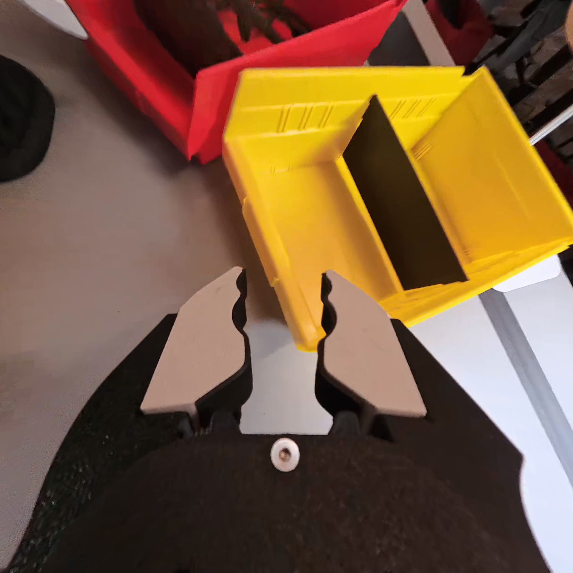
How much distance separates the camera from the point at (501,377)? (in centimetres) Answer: About 29.6 cm from the camera.
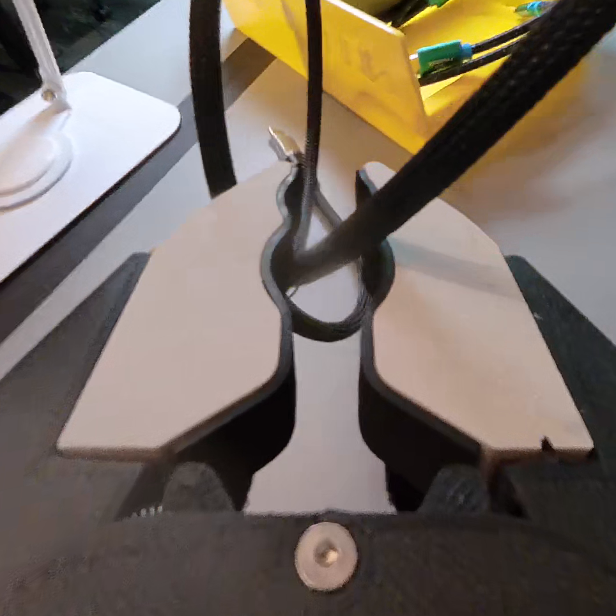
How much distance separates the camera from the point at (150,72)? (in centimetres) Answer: About 45.0 cm from the camera.
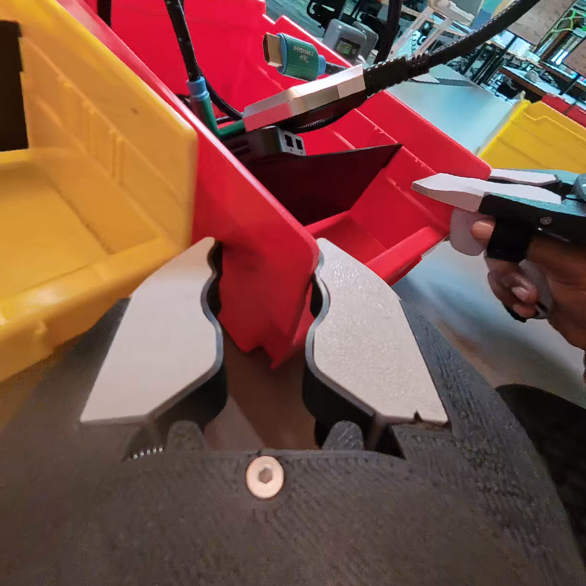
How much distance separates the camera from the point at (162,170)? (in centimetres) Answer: About 11.9 cm from the camera.
